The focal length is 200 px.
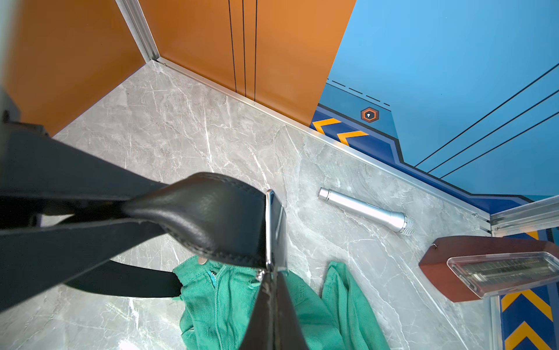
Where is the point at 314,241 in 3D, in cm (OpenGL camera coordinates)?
(9.7, -15.5, -46.4)

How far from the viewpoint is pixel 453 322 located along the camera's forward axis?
419mm

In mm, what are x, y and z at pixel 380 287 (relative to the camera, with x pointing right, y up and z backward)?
(237, -242, -435)

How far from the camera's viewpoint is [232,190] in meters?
0.094

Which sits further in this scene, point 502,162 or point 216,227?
point 502,162

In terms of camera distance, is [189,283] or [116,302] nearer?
[189,283]

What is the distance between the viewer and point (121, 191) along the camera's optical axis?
3.17 inches

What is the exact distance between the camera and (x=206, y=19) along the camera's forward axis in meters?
0.516

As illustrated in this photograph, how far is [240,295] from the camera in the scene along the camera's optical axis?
1.026 feet

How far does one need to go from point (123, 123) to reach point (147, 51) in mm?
294

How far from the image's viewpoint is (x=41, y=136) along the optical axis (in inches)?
2.59

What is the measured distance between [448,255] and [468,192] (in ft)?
0.810

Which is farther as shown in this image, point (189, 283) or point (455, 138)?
point (455, 138)

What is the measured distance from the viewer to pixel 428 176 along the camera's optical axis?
570 mm

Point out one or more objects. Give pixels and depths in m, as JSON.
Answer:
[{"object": "long black leather-like belt", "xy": [212, 212], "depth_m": 0.087}]

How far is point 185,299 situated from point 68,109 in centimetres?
59.4

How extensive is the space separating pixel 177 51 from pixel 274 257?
0.765 meters

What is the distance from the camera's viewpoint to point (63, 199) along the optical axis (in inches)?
2.62
